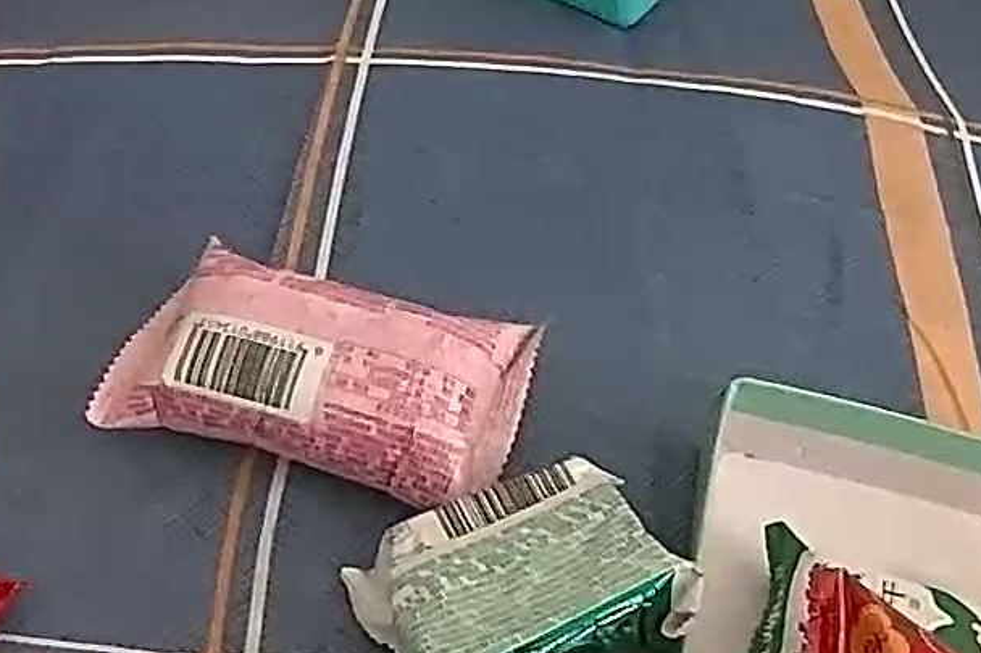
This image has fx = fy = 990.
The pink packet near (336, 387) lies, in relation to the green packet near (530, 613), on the left side of it in the image.
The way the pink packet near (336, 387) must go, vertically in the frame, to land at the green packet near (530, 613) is down.
